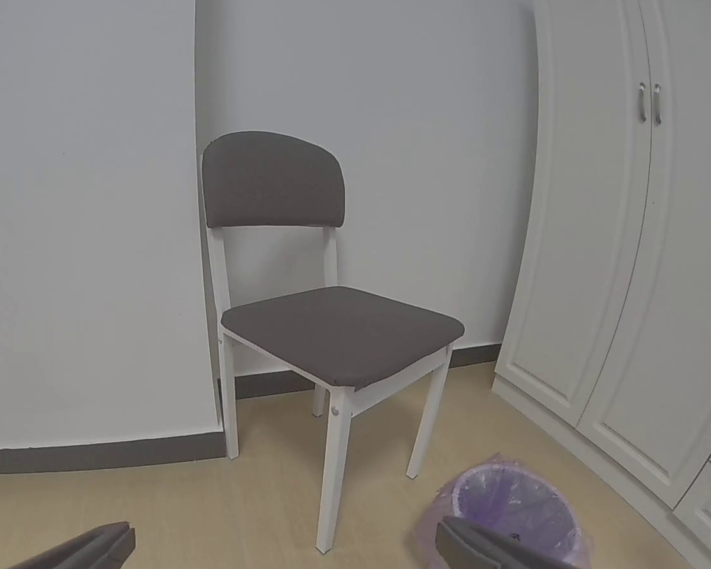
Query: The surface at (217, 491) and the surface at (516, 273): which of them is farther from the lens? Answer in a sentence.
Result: My answer is the surface at (516, 273).
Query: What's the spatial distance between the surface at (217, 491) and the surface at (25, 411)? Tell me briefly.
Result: Approximately 53.5 cm.
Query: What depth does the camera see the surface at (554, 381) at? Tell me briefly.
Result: 102.3 cm from the camera.
